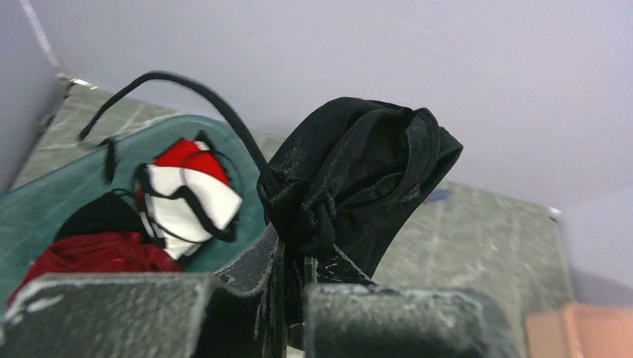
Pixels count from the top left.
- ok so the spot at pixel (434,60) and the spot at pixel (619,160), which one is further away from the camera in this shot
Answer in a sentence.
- Of the two, the spot at pixel (434,60) and the spot at pixel (619,160), the farther is the spot at pixel (619,160).
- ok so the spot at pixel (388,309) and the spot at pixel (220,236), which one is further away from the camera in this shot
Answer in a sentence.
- Of the two, the spot at pixel (388,309) and the spot at pixel (220,236), the farther is the spot at pixel (220,236).
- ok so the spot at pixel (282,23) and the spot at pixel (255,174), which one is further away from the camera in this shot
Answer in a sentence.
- Of the two, the spot at pixel (282,23) and the spot at pixel (255,174), the farther is the spot at pixel (255,174).
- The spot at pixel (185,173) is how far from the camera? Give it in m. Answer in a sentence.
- The spot at pixel (185,173) has a depth from the camera of 0.488m.
